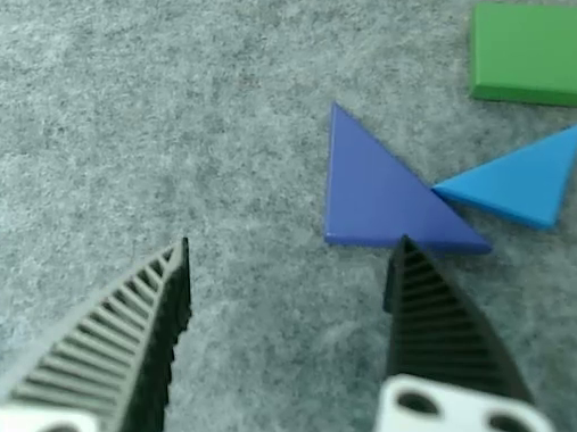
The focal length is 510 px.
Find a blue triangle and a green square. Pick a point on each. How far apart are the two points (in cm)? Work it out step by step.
Blue triangle: at (379, 204), depth ≈ 13.9 cm
Green square: at (532, 57), depth ≈ 14.6 cm
Difference in the image plane ≈ 6.1 cm
Depth difference = 14.6 - 13.9 = 0.7 cm
Straight-line distance = √(difference in the image plane² + depth difference²) = √(6.1² + 0.7²) = 6.1 cm
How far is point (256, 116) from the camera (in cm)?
16.5
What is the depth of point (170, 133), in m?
0.169
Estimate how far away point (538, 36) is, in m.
0.146
